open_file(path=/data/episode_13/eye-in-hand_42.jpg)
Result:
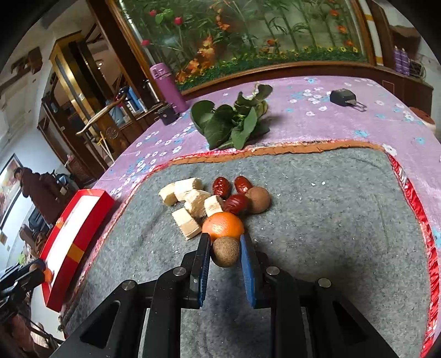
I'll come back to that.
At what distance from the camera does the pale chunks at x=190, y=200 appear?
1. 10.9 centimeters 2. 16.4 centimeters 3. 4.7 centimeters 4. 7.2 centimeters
2
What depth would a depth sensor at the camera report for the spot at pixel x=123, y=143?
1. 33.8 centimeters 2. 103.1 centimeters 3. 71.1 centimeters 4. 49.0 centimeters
2
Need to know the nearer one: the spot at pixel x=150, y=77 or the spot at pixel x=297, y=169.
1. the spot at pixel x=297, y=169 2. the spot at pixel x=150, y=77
1
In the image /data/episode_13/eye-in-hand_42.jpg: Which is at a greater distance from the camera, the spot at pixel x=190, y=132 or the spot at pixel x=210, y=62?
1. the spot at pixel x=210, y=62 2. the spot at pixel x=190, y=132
1
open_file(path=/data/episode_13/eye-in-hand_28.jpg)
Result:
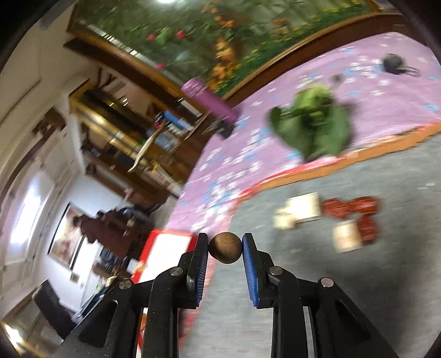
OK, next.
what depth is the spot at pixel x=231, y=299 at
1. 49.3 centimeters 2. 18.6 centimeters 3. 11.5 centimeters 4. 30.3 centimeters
2
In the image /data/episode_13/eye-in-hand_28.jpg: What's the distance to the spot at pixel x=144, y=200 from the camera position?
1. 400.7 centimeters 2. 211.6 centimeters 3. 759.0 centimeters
1
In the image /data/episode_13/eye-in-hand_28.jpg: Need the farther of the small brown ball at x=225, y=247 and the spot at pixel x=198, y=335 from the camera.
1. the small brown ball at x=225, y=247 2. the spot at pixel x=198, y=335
2
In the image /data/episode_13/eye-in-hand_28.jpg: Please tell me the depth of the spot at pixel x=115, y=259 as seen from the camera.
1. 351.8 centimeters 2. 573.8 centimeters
1
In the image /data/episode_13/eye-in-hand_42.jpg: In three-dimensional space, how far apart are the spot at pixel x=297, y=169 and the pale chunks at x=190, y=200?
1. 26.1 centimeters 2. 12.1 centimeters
2
